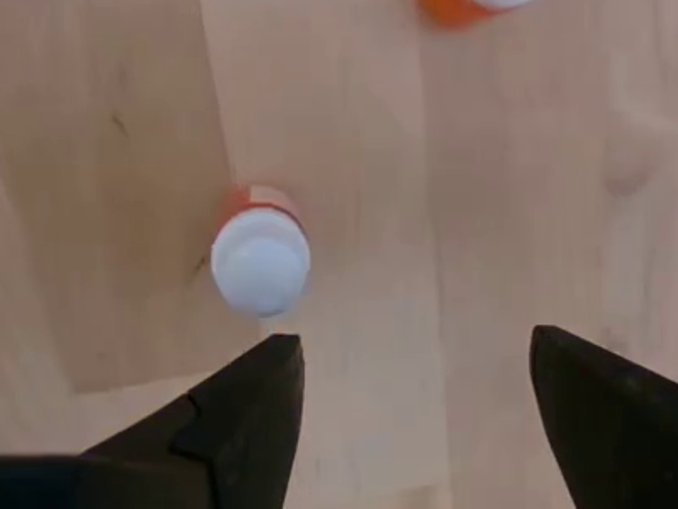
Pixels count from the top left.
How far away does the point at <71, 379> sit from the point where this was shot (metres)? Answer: Looks like 0.131 metres.
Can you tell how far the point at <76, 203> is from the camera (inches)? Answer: Estimated at 4.7 inches.
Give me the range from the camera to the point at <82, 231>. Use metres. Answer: Looks like 0.122 metres.
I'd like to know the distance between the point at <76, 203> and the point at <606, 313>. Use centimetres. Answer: My estimate is 13.8 centimetres.
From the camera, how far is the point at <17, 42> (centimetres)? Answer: Maybe 11.0 centimetres.
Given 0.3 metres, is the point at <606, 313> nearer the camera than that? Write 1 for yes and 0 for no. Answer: 1
